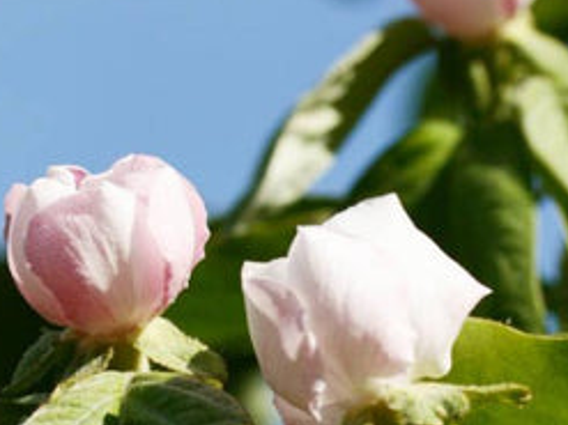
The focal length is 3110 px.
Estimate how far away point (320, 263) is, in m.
0.440
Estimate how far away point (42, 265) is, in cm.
46.5
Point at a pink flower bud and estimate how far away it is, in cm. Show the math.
Location: (352, 313)
Endpoints: (267, 382), (438, 246)
Size in pixels = √((438 - 267)² + (382 - 246)²) = 218 px
True size ≈ 3.1 cm
Depth = focal length × true size / size in pixels = 3110 × 3.1 / 218 = 44.2 cm
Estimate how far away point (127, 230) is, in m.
0.464
